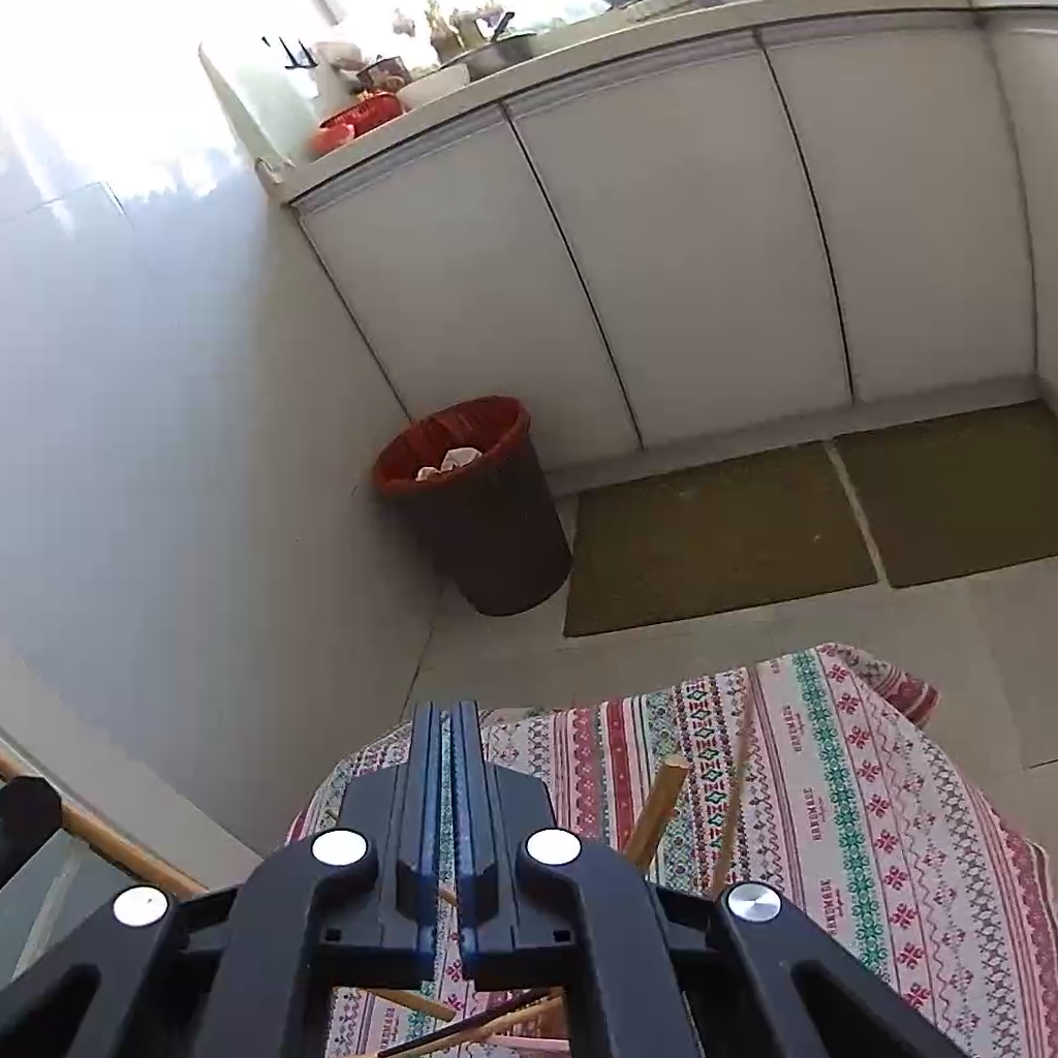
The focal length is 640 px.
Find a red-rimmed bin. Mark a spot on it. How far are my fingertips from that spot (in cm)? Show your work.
Where the fingertips would meet: pixel (451, 742), depth ~ 12.9 cm
Red-rimmed bin: pixel (488, 525), depth ~ 97.1 cm
Forward = object depth - fingertip depth = 97.1 - 12.9 = 84.2 cm
Right of the fingertips ~ 6.3 cm
Down from the fingertips ~ -10.0 cm
Straight-line distance = sqrt(forward**2 + right**2 + down**2) = sqrt(84.2**2 + 6.3**2 + (-10.0)**2) = 85.0 cm
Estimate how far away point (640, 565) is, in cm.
103.0
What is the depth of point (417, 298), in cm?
102.1
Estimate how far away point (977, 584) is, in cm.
66.5
